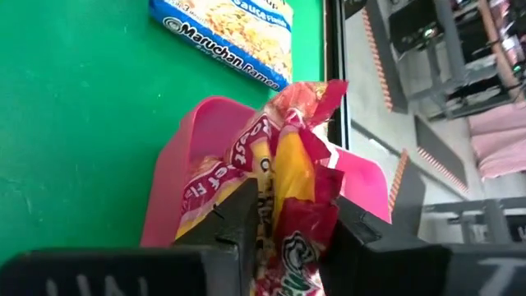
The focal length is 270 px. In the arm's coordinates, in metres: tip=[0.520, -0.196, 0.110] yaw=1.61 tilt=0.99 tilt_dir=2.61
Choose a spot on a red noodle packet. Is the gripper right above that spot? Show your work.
Red noodle packet: at (283, 193)
Going straight down, the gripper lands at: (179, 219)
Offset right in the image ≈ -0.018 m (as if seen from straight overhead; perspective puts the point's pixel right of the landing spot)
Offset up in the image ≈ -0.007 m (as if seen from straight overhead; perspective puts the point's pixel above the landing spot)
Image right, in the arm's axes = (cos(yaw), sin(yaw)) = (cos(1.61), sin(1.61)) = (-0.039, 0.999)
Image up, in the arm's axes = (-sin(yaw), cos(yaw)) = (-0.999, -0.039)
Move = offset right × image right + offset up × image up = -0.018 × (-0.039, 0.999) + (-0.007) × (-0.999, -0.039) = (0.008, -0.018) m
Target = tip + move = (0.520, -0.196) + (0.008, -0.018) = (0.528, -0.214) m
Distance to move = √(0.008² + (-0.018)²) = 0.01970 m
Lined up (within 0.02 m)? 0.01970 < 0.02, so yes
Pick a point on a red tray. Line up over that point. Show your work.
Red tray: at (177, 176)
Going straight down, the gripper lands at: (179, 219)
Offset right in the image ≈ -0.029 m
Offset up in the image ≈ 0.011 m
Image right, in the arm's axes = (cos(yaw), sin(yaw)) = (cos(1.61), sin(1.61)) = (-0.039, 0.999)
Image up, in the arm's axes = (-sin(yaw), cos(yaw)) = (-0.999, -0.039)
Move = offset right × image right + offset up × image up = -0.029 × (-0.039, 0.999) + 0.011 × (-0.999, -0.039) = (-0.010, -0.029) m
Target = tip + move = (0.520, -0.196) + (-0.010, -0.029) = (0.510, -0.225) m
Distance to move = √((-0.010)² + (-0.029)²) = 0.031 m
Lined up already (within 0.02 m)? 0.031 ≥ 0.02, so no
